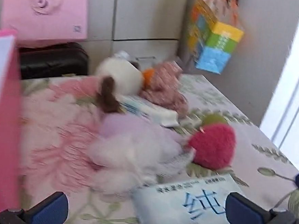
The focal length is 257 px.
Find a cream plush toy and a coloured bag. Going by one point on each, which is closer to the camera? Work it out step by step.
Cream plush toy: pixel (121, 78), depth ~ 36.4 cm
Coloured bag: pixel (217, 44), depth ~ 79.6 cm
Depths: 36.4 < 79.6
Answer: cream plush toy
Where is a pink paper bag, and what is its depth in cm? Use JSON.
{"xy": [44, 9], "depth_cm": 77.7}
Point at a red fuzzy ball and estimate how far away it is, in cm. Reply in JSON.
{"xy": [214, 146], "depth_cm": 29.4}
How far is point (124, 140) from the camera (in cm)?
24.3
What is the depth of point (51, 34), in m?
0.810
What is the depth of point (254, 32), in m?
0.737
